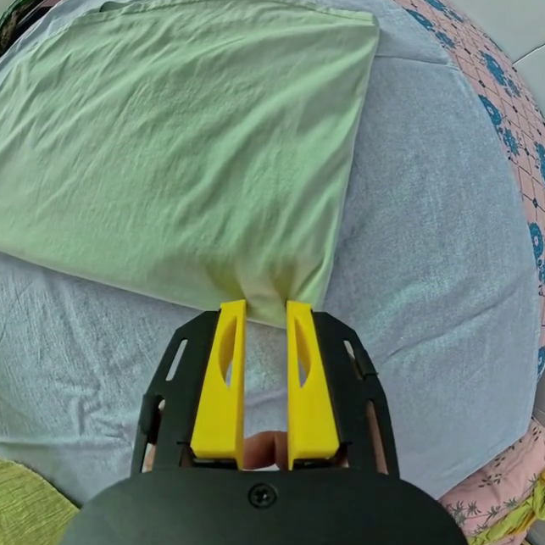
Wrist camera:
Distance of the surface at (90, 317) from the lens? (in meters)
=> About 0.17 m.
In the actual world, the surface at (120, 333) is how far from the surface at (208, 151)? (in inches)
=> About 7 in.
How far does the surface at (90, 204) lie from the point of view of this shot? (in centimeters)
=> About 16 cm.
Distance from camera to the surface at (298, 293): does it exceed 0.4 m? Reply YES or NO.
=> NO.
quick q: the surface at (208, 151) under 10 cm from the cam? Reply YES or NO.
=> NO.
